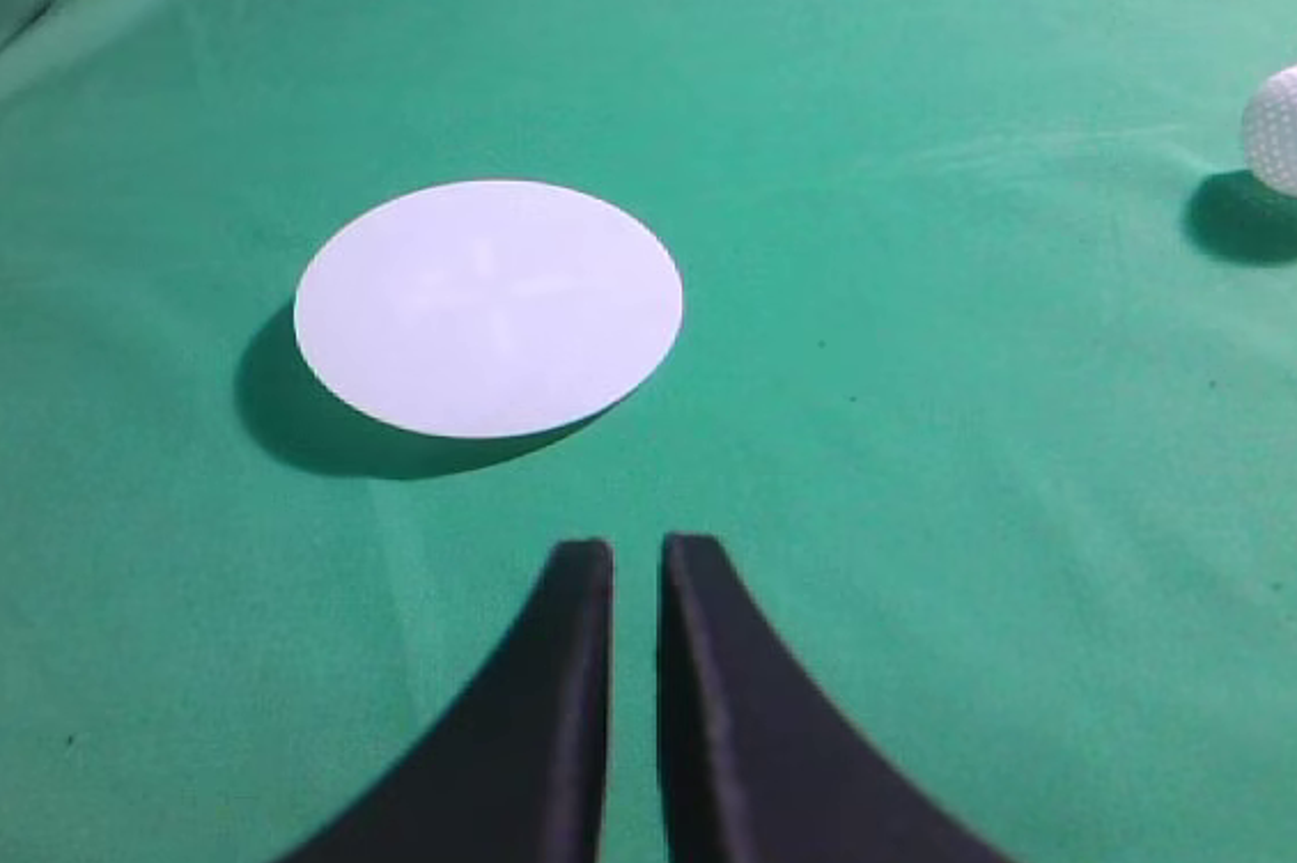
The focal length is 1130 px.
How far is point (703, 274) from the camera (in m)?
0.359
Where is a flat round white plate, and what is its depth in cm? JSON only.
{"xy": [490, 304], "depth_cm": 34.9}
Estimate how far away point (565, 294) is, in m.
0.351
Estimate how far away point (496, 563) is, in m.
0.281
